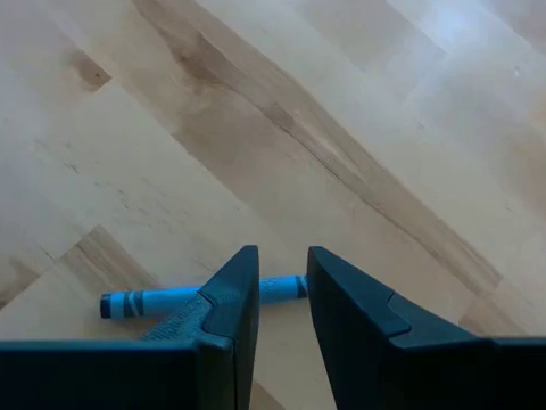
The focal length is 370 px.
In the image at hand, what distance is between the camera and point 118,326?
0.419 feet

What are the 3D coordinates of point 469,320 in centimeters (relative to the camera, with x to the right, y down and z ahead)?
(7.9, 4.7, 15.2)

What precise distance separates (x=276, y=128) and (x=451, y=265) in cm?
9.3

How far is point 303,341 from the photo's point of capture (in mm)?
138

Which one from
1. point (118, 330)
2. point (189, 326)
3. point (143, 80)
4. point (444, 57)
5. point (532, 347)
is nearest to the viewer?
point (532, 347)

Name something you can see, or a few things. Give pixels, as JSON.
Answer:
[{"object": "blue crayon", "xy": [173, 298]}]

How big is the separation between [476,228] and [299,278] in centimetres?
8.4

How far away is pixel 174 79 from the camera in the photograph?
0.519 feet

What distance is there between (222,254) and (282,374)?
0.048 meters

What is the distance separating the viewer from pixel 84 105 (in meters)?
0.148

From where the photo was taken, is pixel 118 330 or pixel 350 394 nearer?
pixel 350 394

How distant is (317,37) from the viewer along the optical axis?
178 mm

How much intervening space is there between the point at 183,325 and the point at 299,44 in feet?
0.494

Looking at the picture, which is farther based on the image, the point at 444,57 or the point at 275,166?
the point at 444,57

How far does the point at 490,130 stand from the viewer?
0.181 meters

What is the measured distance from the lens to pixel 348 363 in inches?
3.03

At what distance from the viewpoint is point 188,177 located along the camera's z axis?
0.147 metres

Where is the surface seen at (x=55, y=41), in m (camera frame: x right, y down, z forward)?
(-0.092, -0.069, 0.153)
